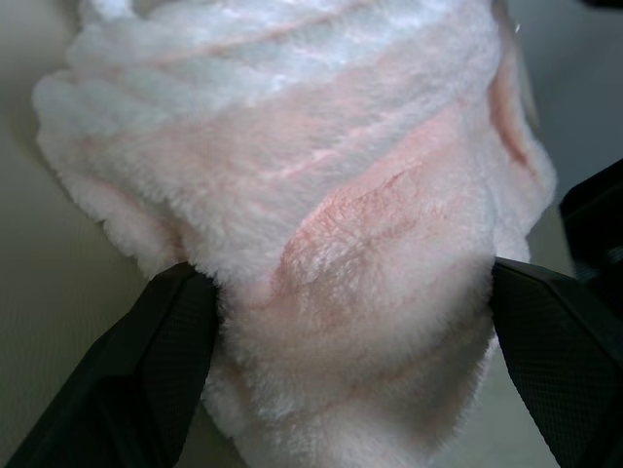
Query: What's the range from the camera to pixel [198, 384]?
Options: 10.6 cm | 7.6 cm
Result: 7.6 cm
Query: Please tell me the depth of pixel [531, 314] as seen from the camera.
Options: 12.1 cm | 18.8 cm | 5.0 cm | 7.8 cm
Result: 7.8 cm
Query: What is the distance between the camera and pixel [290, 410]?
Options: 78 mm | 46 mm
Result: 78 mm
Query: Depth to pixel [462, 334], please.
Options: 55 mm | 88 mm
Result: 88 mm
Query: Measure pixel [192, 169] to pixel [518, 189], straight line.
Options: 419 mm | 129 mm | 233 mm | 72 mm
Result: 129 mm
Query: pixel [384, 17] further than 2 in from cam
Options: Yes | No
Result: Yes
